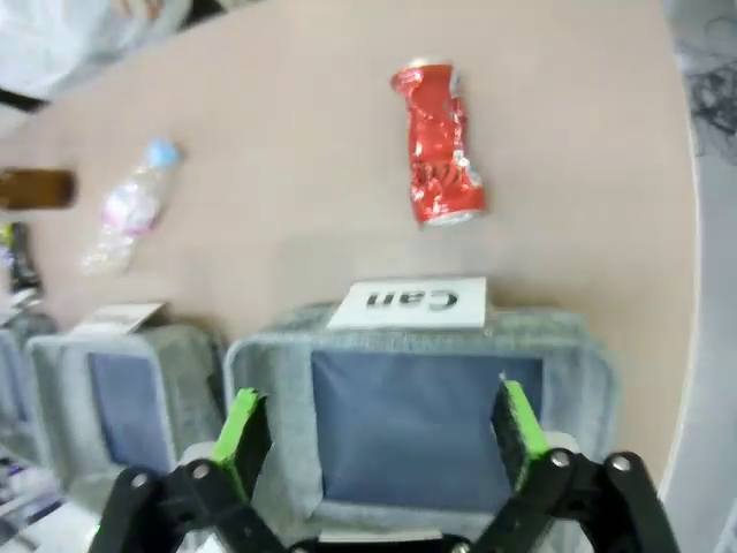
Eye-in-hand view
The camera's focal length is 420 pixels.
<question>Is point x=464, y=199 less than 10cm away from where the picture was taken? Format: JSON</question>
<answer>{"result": false}</answer>
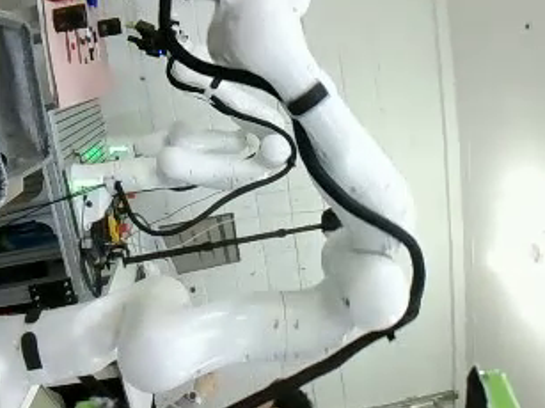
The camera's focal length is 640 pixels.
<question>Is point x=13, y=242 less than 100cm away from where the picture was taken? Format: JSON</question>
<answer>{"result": false}</answer>
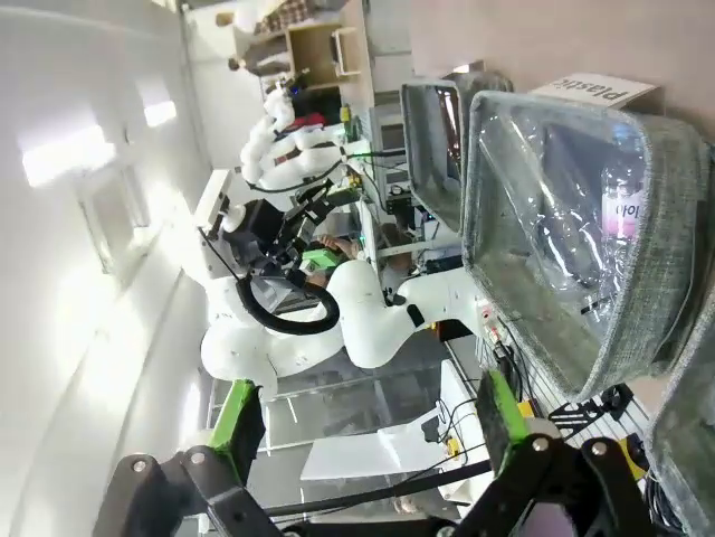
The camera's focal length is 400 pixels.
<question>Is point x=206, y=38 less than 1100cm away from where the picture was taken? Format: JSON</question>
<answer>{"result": true}</answer>
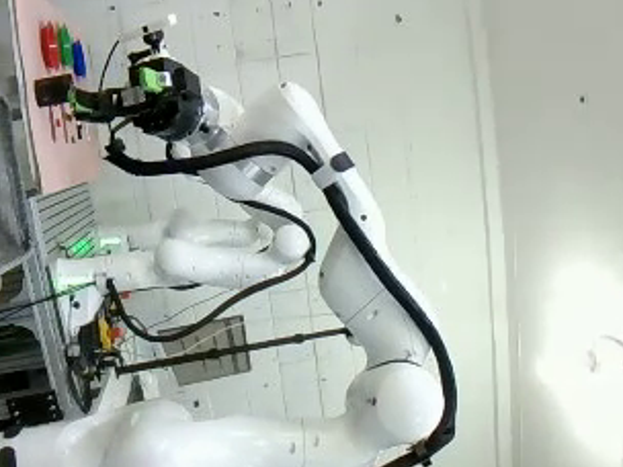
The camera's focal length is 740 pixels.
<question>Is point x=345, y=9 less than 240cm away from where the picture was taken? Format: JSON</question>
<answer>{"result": false}</answer>
